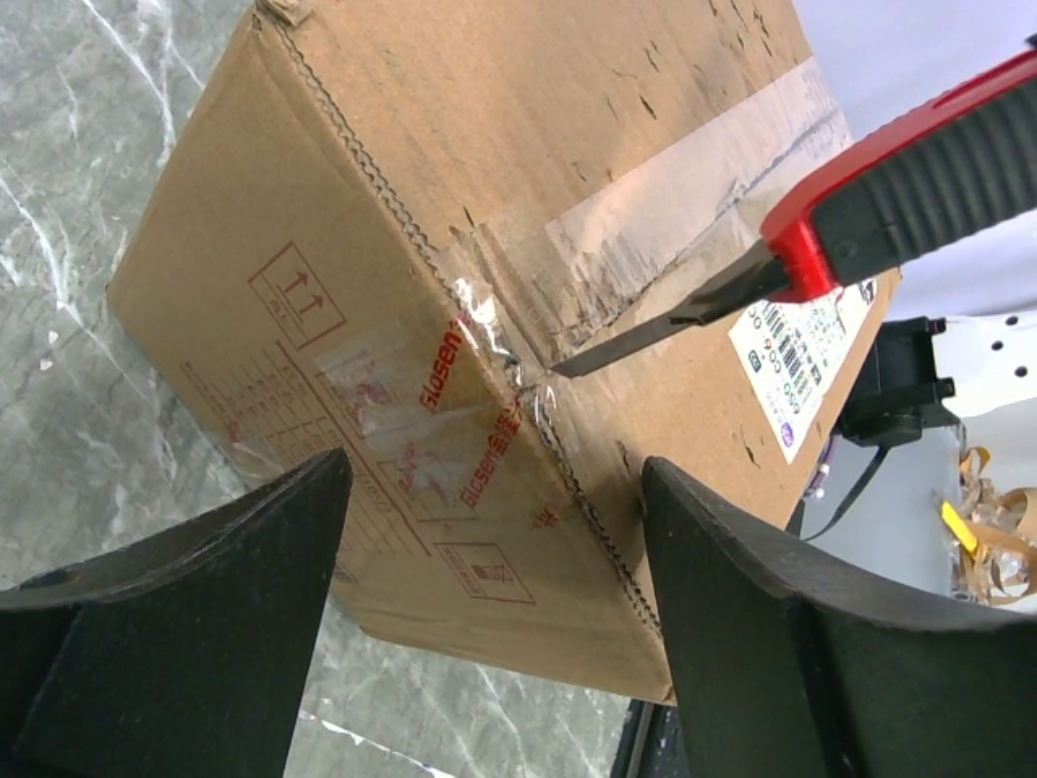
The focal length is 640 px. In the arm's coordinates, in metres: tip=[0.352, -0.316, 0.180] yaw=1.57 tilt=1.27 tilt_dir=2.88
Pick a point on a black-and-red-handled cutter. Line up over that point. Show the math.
Black-and-red-handled cutter: at (948, 170)
Spot straight below the gripper: (491, 468)
Offset right in the image: about 0.001 m
Offset up in the image: about 0.027 m
Image right, in the arm's axes = (cos(yaw), sin(yaw)) = (cos(1.57), sin(1.57)) = (0.001, 1.000)
Image up, in the arm's axes = (-sin(yaw), cos(yaw)) = (-1.000, 0.001)
Move = offset right * image right + offset up * image up = 0.001 * (0.001, 1.000) + 0.027 * (-1.000, 0.001) = (-0.027, 0.001) m
Target = tip + move = (0.352, -0.316) + (-0.027, 0.001) = (0.325, -0.315) m
Distance to move = sqrt((-0.027)^2 + 0.001^2) = 0.027 m
Lined up to begin with (within 0.02 m)? 0.027 >= 0.02, so no
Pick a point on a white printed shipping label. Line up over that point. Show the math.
White printed shipping label: at (794, 347)
Spot straight below the gripper: (491, 468)
Offset right in the image: about 0.115 m
Offset up in the image: about 0.053 m
Image right, in the arm's axes = (cos(yaw), sin(yaw)) = (cos(1.57), sin(1.57)) = (0.001, 1.000)
Image up, in the arm's axes = (-sin(yaw), cos(yaw)) = (-1.000, 0.001)
Move = offset right * image right + offset up * image up = 0.115 * (0.001, 1.000) + 0.053 * (-1.000, 0.001) = (-0.053, 0.115) m
Target = tip + move = (0.352, -0.316) + (-0.053, 0.115) = (0.299, -0.201) m
Distance to move = sqrt((-0.053)^2 + 0.115^2) = 0.127 m
Lined up to begin with (within 0.02 m)? 0.127 >= 0.02, so no
